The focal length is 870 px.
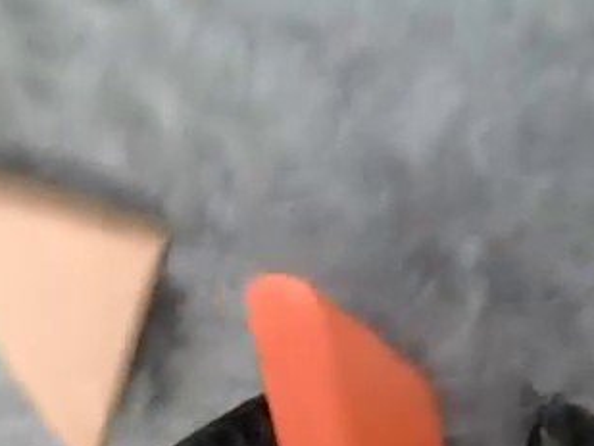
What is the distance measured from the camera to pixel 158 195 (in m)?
0.109

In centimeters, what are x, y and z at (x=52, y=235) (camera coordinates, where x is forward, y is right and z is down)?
(10.3, -2.8, 0.2)

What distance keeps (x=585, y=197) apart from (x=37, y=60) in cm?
6.8

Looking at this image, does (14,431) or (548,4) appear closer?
(548,4)

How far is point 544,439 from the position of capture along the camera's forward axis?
111 mm

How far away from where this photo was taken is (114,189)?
109mm

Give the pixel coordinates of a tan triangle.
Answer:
(22, 283)

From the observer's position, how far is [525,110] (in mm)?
104

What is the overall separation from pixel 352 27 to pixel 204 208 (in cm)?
2.9

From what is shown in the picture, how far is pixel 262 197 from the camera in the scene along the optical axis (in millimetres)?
109

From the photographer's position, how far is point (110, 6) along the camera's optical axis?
0.101 m

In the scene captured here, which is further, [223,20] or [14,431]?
[14,431]

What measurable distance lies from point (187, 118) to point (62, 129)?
0.015 meters

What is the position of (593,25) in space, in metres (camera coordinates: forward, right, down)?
(0.100, 0.034, -0.023)

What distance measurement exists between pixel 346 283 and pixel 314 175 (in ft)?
0.050

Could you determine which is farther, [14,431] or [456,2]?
[14,431]

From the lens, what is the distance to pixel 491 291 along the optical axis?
11.3cm

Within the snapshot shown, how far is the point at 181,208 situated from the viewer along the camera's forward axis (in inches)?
4.33
